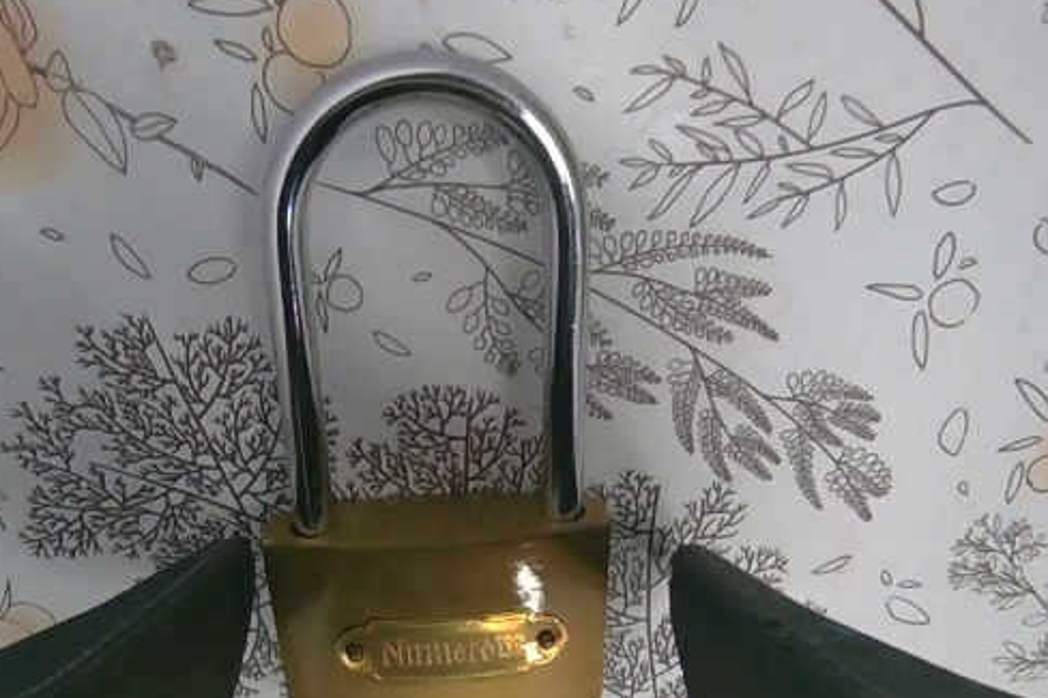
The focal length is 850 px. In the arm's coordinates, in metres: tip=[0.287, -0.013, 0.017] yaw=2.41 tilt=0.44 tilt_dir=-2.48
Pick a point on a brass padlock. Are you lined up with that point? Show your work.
Brass padlock: at (437, 619)
Spot straight below the gripper: (458, 562)
Gap right in the picture ≈ -0.004 m
Gap up in the picture ≈ -0.003 m
Picture right, in the arm's axes = (cos(yaw), sin(yaw)) = (cos(2.41), sin(2.41)) = (-0.744, 0.668)
Picture up, in the arm's axes = (-sin(yaw), cos(yaw)) = (-0.668, -0.744)
Move = gap right · picture right + gap up · picture up = -0.004 · (-0.744, 0.668) + (-0.003) · (-0.668, -0.744) = (0.005, 0.000) m
Target = tip + move = (0.287, -0.013) + (0.005, 0.000) = (0.292, -0.013) m
Distance to move = √(0.005² + 0.000²) = 0.005 m
Lined up (within 0.02 m)? 0.005 < 0.02, so yes
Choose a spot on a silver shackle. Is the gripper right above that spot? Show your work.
Silver shackle: at (404, 76)
Spot straight below the gripper: (458, 562)
Gap right in the picture ≈ -0.008 m
Gap up in the picture ≈ 0.079 m
Picture right, in the arm's axes = (cos(yaw), sin(yaw)) = (cos(2.41), sin(2.41)) = (-0.744, 0.668)
Picture up, in the arm's axes = (-sin(yaw), cos(yaw)) = (-0.668, -0.744)
Move = gap right · picture right + gap up · picture up = -0.008 · (-0.744, 0.668) + 0.079 · (-0.668, -0.744) = (-0.047, -0.064) m
Target = tip + move = (0.287, -0.013) + (-0.047, -0.064) = (0.240, -0.077) m
Distance to move = √((-0.047)² + (-0.064)²) = 0.079 m
Lined up (within 0.02 m)? 0.079 ≥ 0.02, so no
